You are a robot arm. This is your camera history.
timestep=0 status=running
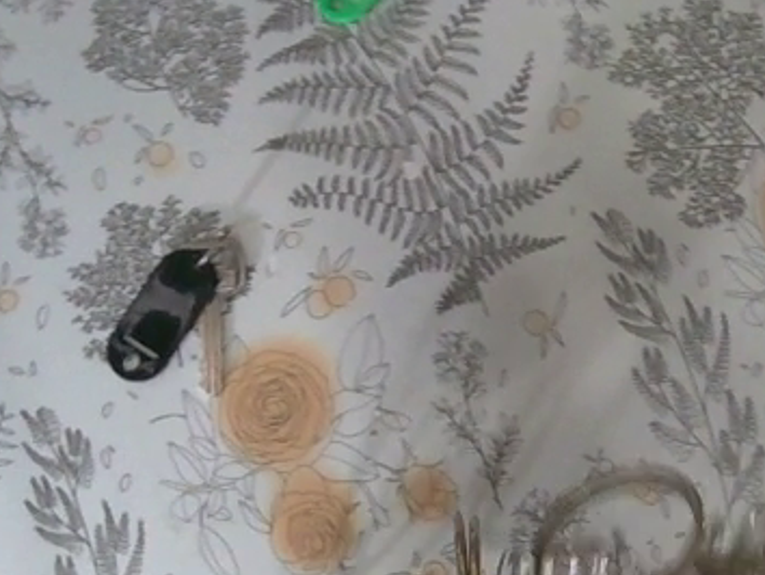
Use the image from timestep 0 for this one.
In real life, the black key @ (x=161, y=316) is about 5.2 centimeters long.
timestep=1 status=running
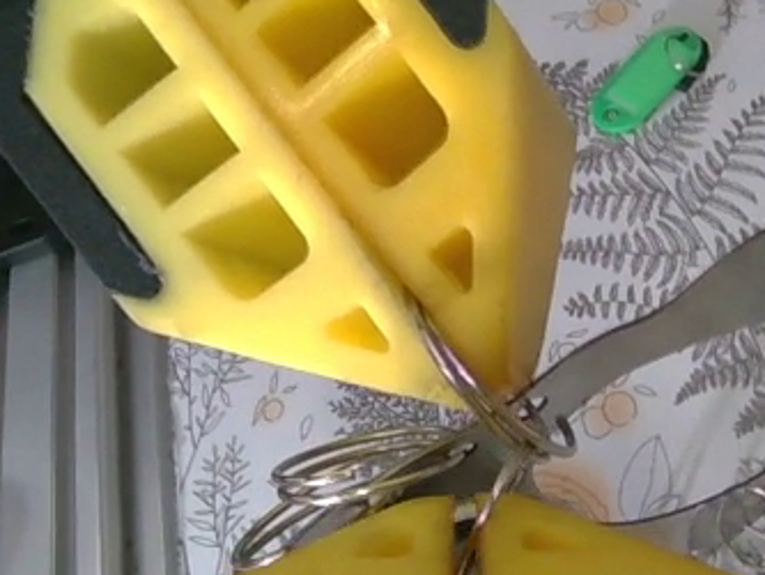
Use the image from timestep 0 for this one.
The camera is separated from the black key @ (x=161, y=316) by 28.1 centimeters.
